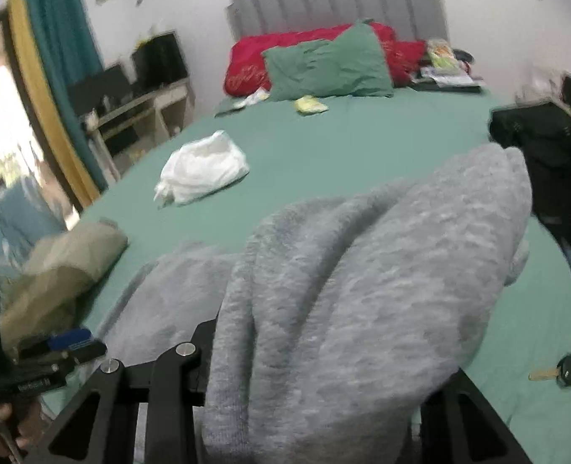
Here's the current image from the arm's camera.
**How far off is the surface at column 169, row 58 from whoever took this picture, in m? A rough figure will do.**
1.38 m

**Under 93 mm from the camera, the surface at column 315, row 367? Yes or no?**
yes

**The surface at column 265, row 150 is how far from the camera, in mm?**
649 mm

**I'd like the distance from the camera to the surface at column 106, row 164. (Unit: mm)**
1278 mm

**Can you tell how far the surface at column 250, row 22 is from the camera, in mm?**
1310 mm

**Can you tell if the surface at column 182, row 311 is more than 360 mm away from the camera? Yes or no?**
no

